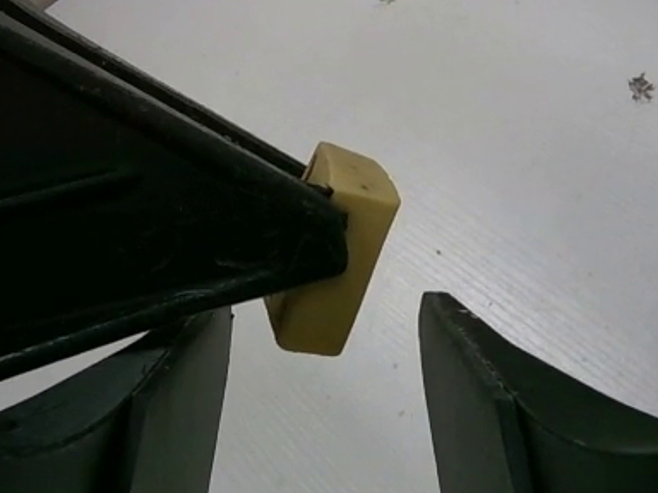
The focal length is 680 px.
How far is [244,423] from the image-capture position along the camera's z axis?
1.185ft

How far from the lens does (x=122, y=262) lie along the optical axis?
0.103m

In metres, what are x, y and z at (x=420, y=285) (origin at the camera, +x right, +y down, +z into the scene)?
(0.051, 0.021, 0.376)

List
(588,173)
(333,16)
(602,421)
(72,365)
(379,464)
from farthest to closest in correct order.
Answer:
(333,16), (72,365), (588,173), (379,464), (602,421)

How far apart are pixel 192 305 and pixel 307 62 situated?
16.10 inches

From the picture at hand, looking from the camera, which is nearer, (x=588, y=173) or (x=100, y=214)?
(x=100, y=214)

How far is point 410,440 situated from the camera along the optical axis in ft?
1.100

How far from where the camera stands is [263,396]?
367 mm

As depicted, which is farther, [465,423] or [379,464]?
[379,464]

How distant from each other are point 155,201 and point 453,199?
313 millimetres

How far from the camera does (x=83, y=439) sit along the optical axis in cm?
7.0

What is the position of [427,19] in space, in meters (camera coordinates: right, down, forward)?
(0.071, -0.164, 0.480)

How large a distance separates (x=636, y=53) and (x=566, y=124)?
7.0 cm

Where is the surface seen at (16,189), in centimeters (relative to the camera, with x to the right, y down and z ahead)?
(-4.5, -0.8, 9.7)

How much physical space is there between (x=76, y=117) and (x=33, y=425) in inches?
1.72

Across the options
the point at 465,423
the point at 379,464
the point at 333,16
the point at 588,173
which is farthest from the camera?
the point at 333,16

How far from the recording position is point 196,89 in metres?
0.505

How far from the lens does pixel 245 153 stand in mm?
105

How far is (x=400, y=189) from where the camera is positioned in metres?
0.411

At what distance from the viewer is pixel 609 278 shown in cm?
35.0

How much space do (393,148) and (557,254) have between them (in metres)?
0.124

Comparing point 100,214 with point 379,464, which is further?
point 379,464
